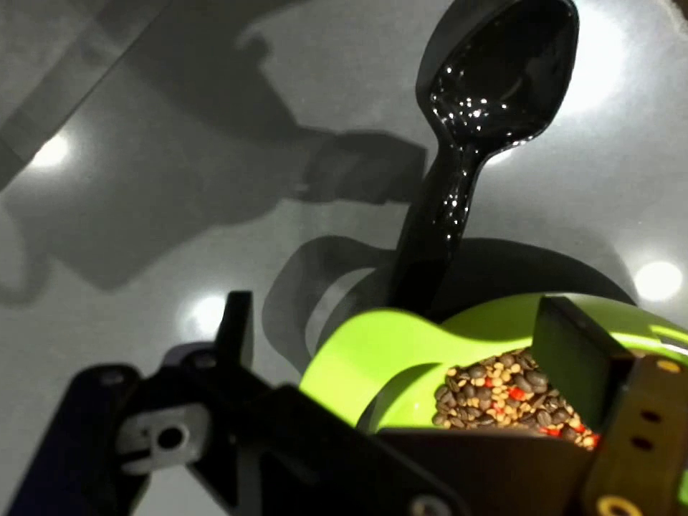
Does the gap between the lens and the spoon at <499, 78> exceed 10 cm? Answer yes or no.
yes
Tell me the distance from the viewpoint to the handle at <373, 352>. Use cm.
I'd estimate 23.4 cm.
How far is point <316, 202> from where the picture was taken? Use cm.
Depth: 28.9 cm.
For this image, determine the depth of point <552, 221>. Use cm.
Looks like 28.7 cm.
